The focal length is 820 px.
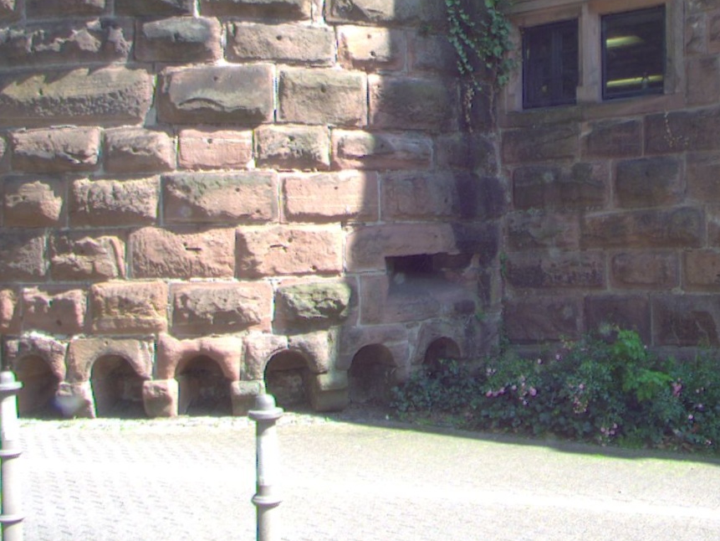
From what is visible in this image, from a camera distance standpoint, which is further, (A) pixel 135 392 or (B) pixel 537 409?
(A) pixel 135 392

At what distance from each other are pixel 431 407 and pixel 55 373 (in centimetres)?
319

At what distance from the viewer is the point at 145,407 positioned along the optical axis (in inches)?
293

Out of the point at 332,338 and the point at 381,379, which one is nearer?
the point at 332,338

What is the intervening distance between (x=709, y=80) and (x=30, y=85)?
5.71 m

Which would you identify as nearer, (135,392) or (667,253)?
(667,253)

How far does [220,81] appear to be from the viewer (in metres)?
7.00

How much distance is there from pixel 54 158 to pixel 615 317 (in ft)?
16.2

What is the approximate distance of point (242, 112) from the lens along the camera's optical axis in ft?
22.8

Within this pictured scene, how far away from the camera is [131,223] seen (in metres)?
7.11

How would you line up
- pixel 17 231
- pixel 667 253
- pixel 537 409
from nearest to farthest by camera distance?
pixel 537 409 → pixel 667 253 → pixel 17 231

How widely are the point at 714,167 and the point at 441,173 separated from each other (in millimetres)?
2432

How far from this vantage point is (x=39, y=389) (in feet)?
25.4

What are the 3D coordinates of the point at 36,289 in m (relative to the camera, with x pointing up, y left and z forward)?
(-0.15, 2.65, 7.34)

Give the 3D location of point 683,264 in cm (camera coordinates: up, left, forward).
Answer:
(5, -283, 687)

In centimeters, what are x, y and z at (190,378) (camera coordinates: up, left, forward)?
(-90, 144, 744)

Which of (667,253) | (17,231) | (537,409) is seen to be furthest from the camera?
(17,231)

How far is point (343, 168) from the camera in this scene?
283 inches

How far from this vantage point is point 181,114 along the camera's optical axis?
7.02 m

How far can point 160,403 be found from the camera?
715cm

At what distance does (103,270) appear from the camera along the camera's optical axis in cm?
715

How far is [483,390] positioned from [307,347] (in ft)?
5.90

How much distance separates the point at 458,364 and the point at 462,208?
4.70ft
